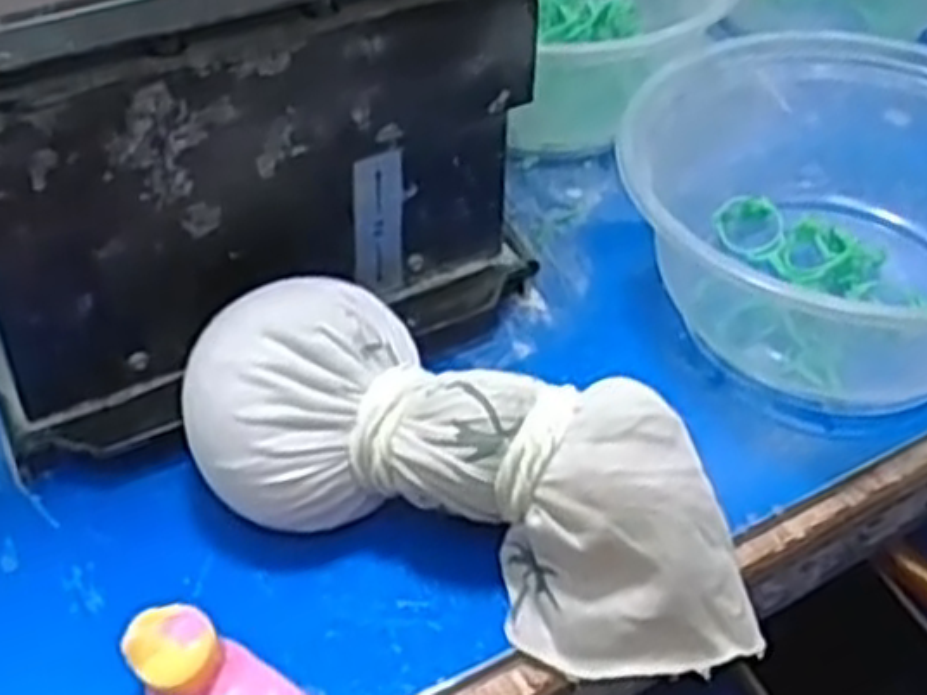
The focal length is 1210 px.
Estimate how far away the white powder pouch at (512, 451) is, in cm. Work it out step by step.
Edge pixels: (186, 361), (764, 645)
Physical span ≈ 15.9 cm
Apparent span = sqrt((764 - 186)^2 + (645 - 361)^2) = 644 px
Depth = focal length * physical span / apparent span = 1210 * 15.9 / 644 = 29.9 cm
